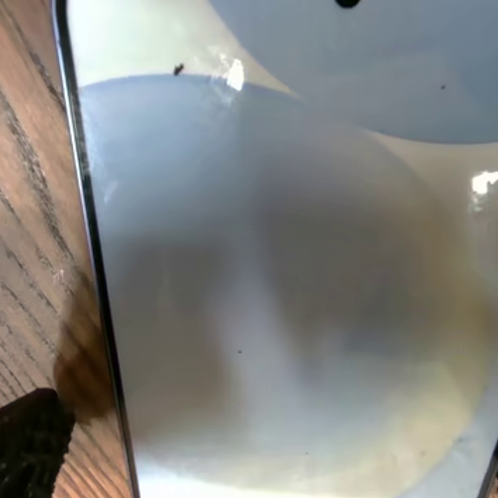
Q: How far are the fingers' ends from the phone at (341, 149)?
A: 5.6 centimetres
